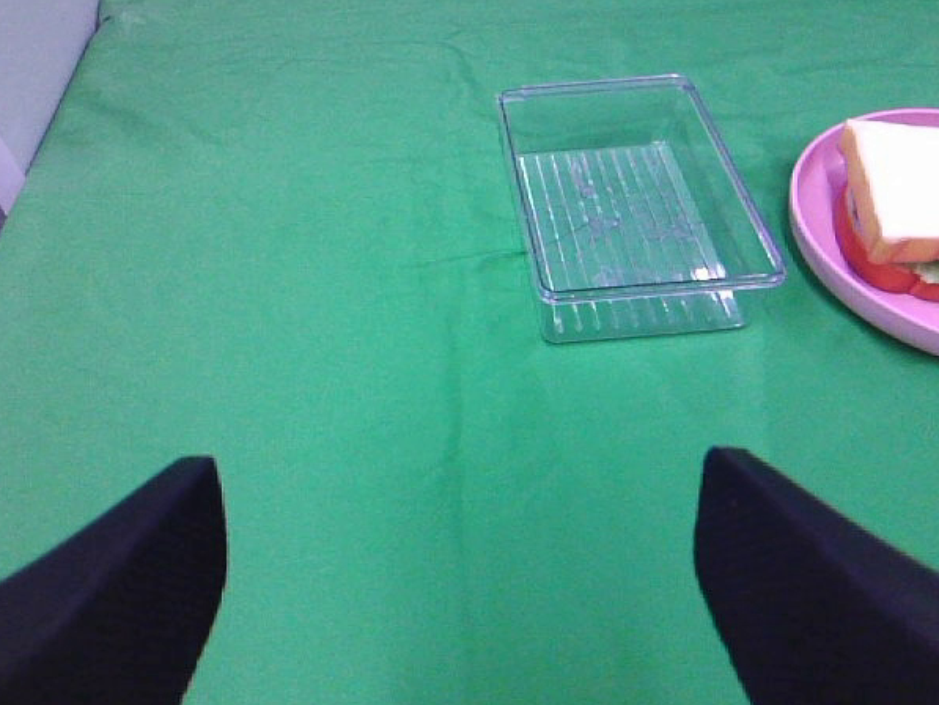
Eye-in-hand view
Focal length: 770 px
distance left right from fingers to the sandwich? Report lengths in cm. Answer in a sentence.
I'd say 26.2 cm to the right.
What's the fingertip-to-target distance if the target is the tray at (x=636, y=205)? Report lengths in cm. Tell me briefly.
Around 43.0 cm, I'd say.
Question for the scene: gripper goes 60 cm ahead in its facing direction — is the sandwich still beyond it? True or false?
False
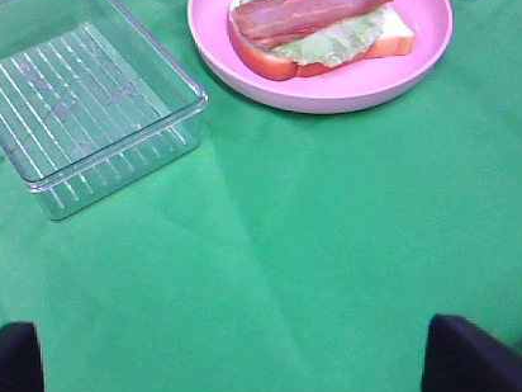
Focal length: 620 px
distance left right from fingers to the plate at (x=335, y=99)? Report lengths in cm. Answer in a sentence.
I'd say 8.1 cm to the right.
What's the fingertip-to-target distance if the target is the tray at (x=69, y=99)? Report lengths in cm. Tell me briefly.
Around 40.6 cm, I'd say.
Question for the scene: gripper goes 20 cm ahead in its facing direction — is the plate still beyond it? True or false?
True
